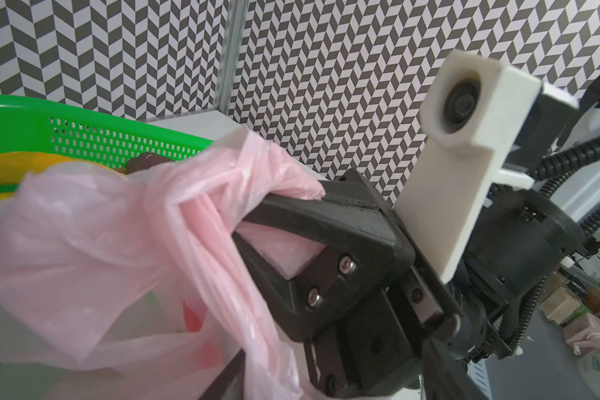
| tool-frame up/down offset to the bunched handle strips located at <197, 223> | 0.052 metres up |
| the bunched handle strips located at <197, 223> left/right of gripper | left |
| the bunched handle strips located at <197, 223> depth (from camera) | 0.069 metres |
